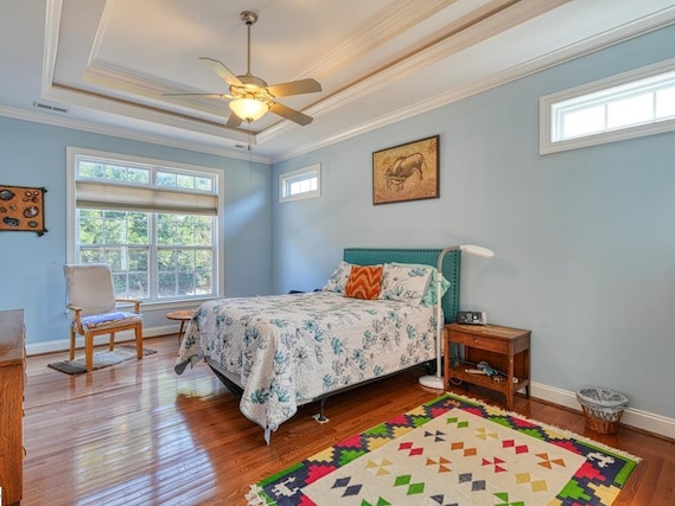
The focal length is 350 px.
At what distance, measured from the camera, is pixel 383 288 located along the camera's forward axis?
3584 mm

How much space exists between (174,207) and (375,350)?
3.62 m

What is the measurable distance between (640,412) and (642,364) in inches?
13.0

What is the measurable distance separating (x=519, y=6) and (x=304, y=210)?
11.7 ft

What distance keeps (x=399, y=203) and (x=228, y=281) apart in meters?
2.99

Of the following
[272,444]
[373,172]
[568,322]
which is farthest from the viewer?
[373,172]

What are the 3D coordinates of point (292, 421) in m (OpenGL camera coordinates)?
(-0.33, -1.22, -2.54)

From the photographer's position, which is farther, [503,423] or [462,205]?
[462,205]

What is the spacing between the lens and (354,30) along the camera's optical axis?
284cm

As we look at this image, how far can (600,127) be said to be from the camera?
2677mm

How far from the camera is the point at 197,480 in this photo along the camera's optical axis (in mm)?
1845

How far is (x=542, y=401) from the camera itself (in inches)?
115

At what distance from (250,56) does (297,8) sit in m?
0.80

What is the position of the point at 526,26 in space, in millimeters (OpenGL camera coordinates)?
(1274, 1538, -2447)

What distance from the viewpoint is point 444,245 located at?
3.62 metres

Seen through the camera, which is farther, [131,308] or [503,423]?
[131,308]

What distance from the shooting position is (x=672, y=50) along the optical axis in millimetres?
2354

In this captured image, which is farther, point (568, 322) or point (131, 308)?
point (131, 308)

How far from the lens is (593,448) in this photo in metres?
2.22

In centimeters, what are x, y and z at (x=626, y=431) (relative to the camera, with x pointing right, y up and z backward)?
(195, -121, -247)

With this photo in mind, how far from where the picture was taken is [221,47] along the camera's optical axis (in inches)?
120

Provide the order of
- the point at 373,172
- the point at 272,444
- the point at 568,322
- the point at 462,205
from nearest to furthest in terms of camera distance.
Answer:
the point at 272,444 < the point at 568,322 < the point at 462,205 < the point at 373,172

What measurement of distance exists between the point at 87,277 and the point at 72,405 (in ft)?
5.67
